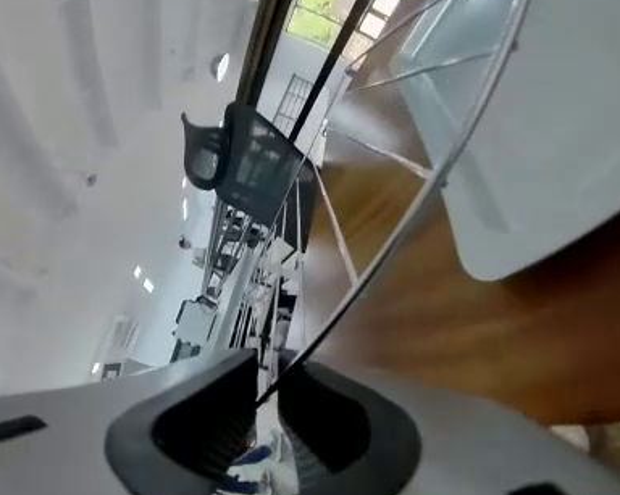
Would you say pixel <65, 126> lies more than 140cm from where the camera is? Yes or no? Yes
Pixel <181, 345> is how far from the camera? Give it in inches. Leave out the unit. 76
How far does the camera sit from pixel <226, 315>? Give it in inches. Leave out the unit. 49
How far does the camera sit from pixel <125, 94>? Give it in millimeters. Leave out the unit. 2895
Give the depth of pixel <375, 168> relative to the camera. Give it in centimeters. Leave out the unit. 28
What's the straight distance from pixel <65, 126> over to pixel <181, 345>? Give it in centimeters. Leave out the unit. 331
